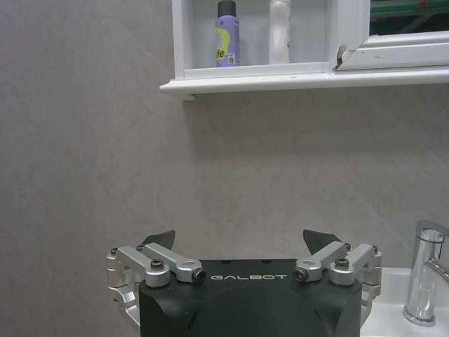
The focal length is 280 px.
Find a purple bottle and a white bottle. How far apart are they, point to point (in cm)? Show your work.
Purple bottle: pixel (226, 56), depth ≈ 49.9 cm
White bottle: pixel (279, 26), depth ≈ 48.7 cm
Gap across the image ≈ 10.6 cm
Depth gap = 49.9 − 48.7 = 1.2 cm
Straight-line distance = √(gap across the image² + depth gap²) = √(10.6² + 1.2²) = 10.7 cm
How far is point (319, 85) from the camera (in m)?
0.45
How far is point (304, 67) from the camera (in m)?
0.46
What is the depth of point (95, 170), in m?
0.65
